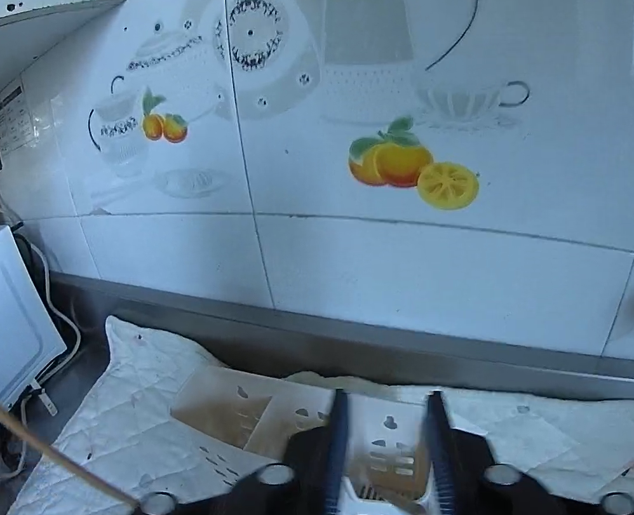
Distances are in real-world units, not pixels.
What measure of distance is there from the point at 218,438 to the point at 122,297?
0.340 meters

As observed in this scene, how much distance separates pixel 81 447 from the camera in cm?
40.0

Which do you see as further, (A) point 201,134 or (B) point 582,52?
(A) point 201,134

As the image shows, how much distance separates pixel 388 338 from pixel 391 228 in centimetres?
10.7

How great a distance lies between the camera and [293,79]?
28.4cm

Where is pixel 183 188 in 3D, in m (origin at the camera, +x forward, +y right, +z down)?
(0.386, -0.139, -0.072)

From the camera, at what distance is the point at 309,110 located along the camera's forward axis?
0.956ft

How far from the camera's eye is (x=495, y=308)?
30.4cm

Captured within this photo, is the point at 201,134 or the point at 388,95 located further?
the point at 201,134

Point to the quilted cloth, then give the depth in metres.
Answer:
[575,444], 0.284 metres

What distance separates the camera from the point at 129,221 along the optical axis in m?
0.451

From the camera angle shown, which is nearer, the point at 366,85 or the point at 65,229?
the point at 366,85

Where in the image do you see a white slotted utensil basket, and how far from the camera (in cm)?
(385,508), 21.9 cm

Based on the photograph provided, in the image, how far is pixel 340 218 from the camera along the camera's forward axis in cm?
32.8

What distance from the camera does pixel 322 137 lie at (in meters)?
0.299

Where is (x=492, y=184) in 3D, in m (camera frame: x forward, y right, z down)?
(0.259, 0.124, -0.055)

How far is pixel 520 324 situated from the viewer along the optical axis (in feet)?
0.986

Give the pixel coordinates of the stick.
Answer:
[23,435]

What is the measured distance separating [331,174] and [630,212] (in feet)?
0.769

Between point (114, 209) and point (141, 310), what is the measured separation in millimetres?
138
